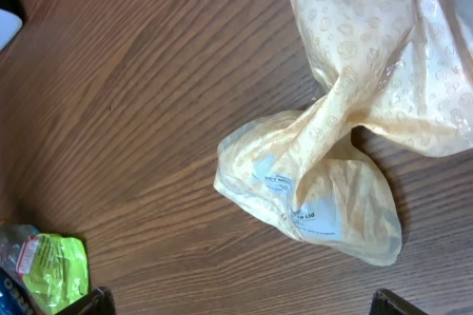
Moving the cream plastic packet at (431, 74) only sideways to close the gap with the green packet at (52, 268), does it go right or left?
left
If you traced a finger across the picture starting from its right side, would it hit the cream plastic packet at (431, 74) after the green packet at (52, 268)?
no
